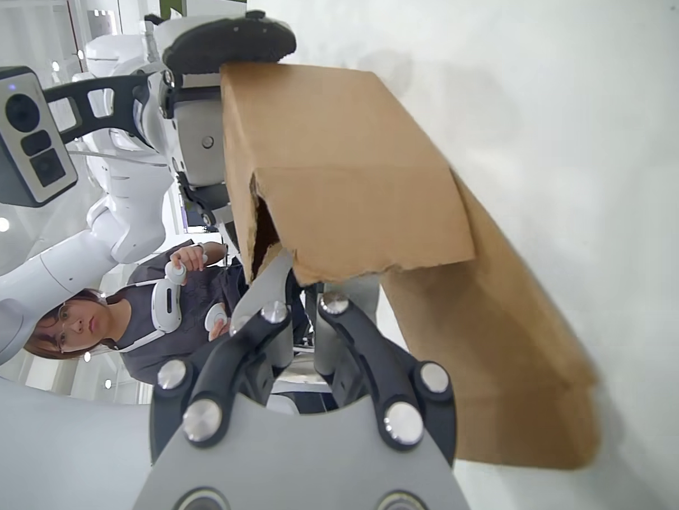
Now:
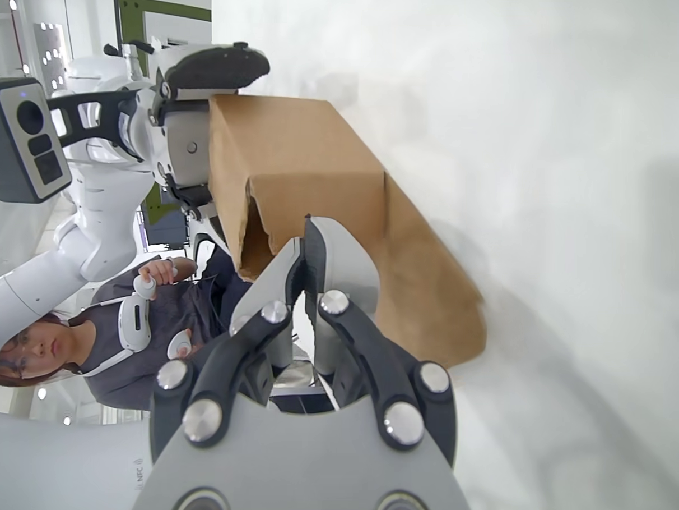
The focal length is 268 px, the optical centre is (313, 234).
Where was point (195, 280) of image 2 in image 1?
[225, 266]
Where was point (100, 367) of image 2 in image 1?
[134, 345]
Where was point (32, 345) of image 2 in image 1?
[71, 321]
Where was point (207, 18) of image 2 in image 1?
[244, 0]
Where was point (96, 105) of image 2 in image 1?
[108, 91]
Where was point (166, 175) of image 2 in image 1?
[179, 173]
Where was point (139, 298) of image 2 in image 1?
[171, 283]
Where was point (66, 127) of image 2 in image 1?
[76, 118]
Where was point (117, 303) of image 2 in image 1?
[151, 285]
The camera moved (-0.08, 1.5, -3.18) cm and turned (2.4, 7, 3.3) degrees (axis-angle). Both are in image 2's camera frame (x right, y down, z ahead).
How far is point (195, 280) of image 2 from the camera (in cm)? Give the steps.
In image 1: (225, 266)
Lens distortion: small
Without the rotation = (225, 266) rotated by (-2.4, -7, -3.3) degrees = (189, 286)
Shift in x = 189 - 195 = -6 px, too small to triangulate
Depth by eye ≈ 90.3 cm
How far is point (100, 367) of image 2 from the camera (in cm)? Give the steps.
In image 1: (134, 345)
Lens distortion: too large to triangulate
Depth by eye ≈ 69.7 cm
